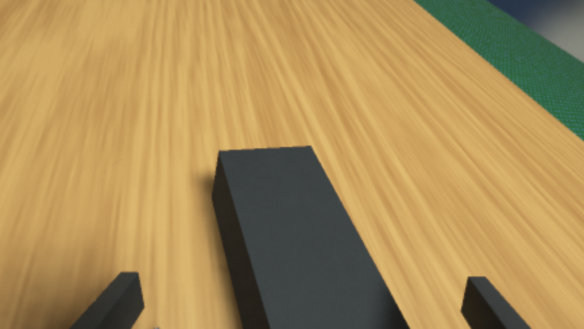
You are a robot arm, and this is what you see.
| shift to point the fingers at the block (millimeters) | 6 right, 17 down |
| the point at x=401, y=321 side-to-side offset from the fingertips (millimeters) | 39 right |
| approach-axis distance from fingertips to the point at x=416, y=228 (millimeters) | 105 |
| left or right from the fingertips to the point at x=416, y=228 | right |
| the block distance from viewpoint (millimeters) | 117 |
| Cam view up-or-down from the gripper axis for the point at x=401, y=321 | down |
